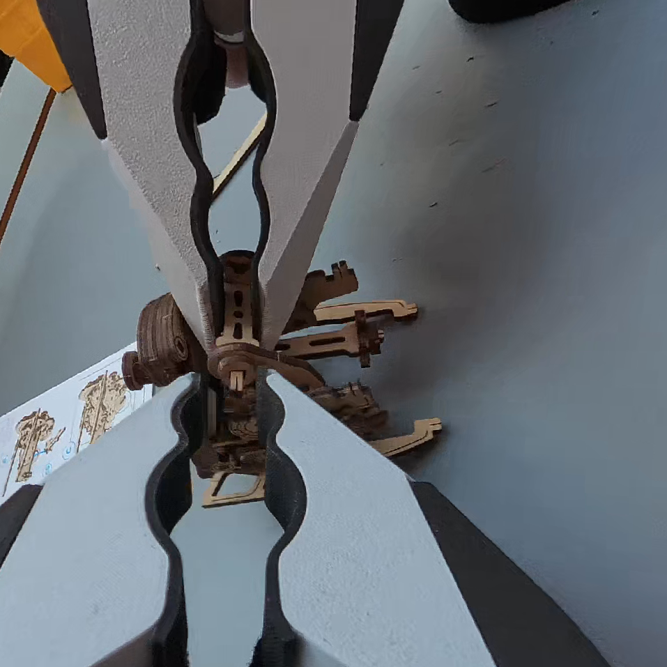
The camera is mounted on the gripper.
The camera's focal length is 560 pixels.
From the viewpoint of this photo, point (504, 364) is 7.0 in away.
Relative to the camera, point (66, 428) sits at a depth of 10.9 in.
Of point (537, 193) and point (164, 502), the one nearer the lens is point (164, 502).
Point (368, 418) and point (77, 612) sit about 4.6 in from each other.
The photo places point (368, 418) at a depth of 6.7 in.
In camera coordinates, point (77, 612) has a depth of 2.5 in.
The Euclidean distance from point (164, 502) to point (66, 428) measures 8.7 in.
